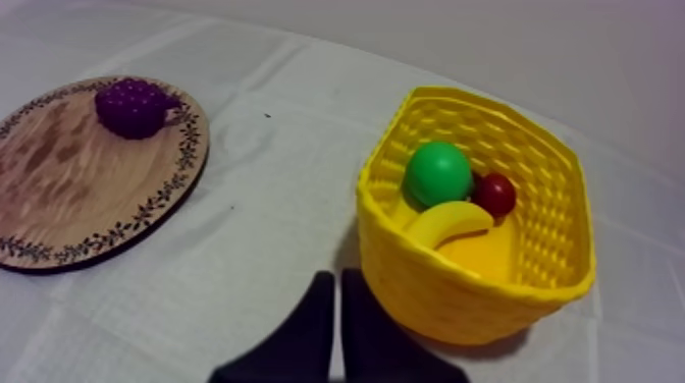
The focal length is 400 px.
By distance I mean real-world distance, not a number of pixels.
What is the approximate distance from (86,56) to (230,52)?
237 mm

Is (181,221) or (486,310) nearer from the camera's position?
(486,310)

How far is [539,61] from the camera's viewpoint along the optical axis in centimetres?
55.1

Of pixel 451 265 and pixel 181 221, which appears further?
pixel 181 221

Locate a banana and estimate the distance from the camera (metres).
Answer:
(450, 223), 0.344 metres

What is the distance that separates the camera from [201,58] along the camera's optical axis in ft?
1.711

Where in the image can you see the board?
(70, 194)

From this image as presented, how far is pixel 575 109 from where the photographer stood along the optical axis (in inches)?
22.49

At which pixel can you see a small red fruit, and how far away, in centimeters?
[495, 194], 37.4 centimeters

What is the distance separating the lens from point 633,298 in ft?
1.170

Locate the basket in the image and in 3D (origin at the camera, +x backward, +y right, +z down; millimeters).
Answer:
[450,286], at (-222, 56, 55)

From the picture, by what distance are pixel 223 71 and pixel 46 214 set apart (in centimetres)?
30.6

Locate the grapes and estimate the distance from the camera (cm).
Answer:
[130,106], 35.9 cm

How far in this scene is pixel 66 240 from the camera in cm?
26.9

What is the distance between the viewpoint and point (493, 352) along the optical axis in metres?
0.290

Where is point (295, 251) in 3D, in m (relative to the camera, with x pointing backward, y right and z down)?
(-0.325, -0.049, 0.048)

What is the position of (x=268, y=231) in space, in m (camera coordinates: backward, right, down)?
(-0.332, -0.073, 0.033)

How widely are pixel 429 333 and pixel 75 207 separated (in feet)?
1.066

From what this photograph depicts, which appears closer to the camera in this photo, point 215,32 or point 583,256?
point 583,256

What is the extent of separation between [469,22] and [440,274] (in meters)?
0.475

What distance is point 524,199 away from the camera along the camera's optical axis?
1.259ft

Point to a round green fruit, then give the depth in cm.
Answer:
[438,173], 35.9 cm

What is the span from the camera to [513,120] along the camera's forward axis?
36.4cm
